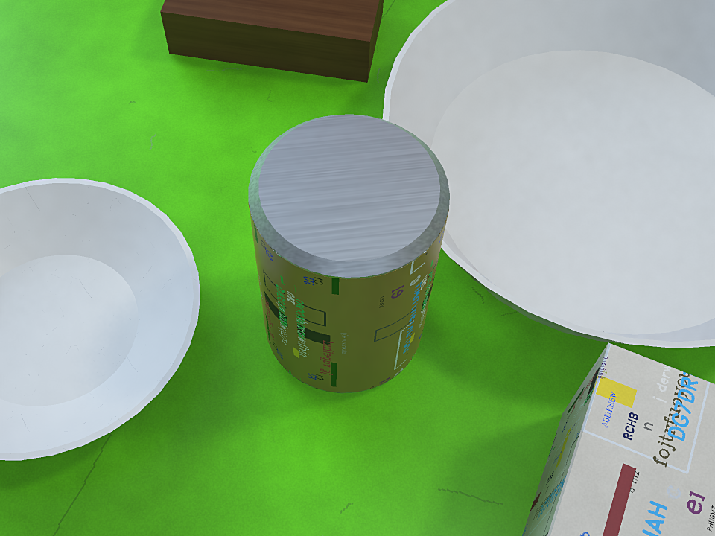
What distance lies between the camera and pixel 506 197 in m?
0.437

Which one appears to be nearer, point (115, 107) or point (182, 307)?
point (182, 307)

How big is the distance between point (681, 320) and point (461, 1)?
0.665 ft

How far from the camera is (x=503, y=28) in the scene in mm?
477

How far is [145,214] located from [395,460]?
0.164 m

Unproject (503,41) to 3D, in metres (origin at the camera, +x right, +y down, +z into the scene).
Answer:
(0.083, -0.129, 0.480)

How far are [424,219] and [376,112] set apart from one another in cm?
18.4

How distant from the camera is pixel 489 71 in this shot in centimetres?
48.3

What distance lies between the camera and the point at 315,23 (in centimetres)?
46.0

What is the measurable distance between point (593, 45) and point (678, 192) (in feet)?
0.353

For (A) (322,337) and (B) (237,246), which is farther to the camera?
(B) (237,246)

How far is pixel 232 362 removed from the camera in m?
0.388

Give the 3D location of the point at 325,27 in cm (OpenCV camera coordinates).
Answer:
(-1.7, -13.1, 45.9)

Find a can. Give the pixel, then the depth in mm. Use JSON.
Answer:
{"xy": [346, 248], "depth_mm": 292}

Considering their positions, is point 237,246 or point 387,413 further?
point 237,246

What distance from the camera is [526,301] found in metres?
0.405

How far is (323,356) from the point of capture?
34.8cm

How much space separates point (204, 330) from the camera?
0.396 m
